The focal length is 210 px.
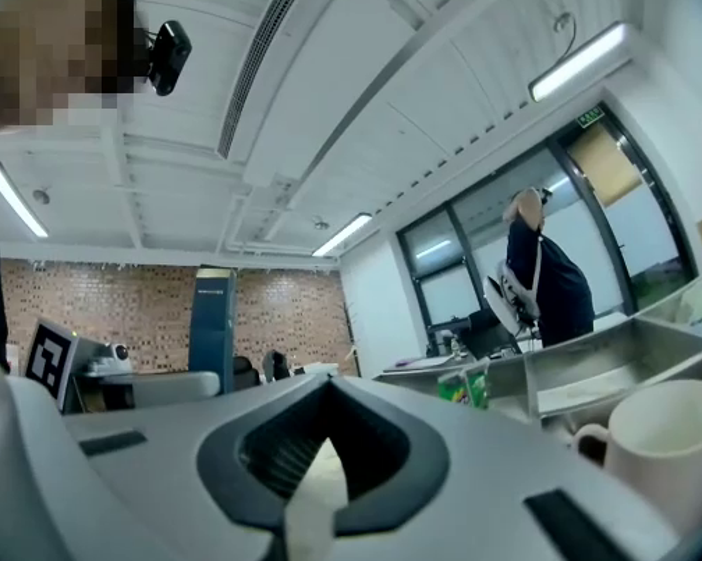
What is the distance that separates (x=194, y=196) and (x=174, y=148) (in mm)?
767

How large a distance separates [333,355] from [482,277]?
9.372ft

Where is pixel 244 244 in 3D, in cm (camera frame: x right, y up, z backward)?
(-174.9, 58.7, -316.6)

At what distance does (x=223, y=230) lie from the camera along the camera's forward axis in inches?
100.65

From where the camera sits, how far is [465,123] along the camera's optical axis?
6.343 feet

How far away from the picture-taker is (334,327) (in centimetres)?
412.3

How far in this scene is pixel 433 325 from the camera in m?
3.15

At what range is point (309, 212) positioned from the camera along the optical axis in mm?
3018

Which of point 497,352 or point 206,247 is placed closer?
point 497,352

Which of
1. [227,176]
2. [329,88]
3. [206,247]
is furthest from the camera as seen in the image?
[206,247]

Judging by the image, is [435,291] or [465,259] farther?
[435,291]

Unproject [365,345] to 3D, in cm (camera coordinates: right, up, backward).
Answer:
(26.4, -115.5, -364.8)

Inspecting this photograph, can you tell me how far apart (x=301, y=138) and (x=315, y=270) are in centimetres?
306.7

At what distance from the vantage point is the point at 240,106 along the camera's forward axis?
1.06 m

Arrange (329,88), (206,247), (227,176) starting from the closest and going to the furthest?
(329,88)
(227,176)
(206,247)

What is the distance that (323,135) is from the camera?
1.45 m

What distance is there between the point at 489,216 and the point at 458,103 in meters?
1.55

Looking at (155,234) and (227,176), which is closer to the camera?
(227,176)

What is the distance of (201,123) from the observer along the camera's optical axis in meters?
1.27

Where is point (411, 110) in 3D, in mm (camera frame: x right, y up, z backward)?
(633, 1670, -1696)

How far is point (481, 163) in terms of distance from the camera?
2359 mm

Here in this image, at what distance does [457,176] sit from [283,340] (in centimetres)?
372.5

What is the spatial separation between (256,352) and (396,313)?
7.602 feet
